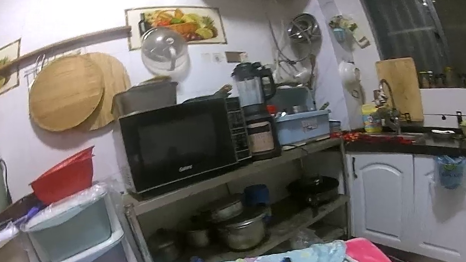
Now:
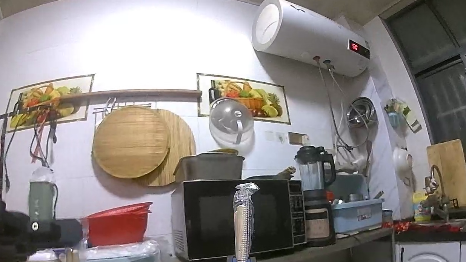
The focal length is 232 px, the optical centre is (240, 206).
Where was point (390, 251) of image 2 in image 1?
[341, 160]
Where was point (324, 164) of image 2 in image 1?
[262, 78]
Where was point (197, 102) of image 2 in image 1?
[128, 38]
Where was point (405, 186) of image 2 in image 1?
[353, 98]
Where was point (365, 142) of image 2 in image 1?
[308, 56]
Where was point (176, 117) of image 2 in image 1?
[107, 57]
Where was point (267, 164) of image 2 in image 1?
[205, 85]
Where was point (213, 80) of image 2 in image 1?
[142, 13]
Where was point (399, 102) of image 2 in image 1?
[346, 19]
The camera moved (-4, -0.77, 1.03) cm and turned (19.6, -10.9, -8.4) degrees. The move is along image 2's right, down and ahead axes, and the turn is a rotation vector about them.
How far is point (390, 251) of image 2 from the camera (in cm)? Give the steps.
Same point in image 1: (341, 160)
Lens distortion: too large to triangulate
Depth ≈ 115.1 cm
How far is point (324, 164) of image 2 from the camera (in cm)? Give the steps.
Same point in image 1: (262, 78)
Lens distortion: too large to triangulate
Depth ≈ 101.9 cm
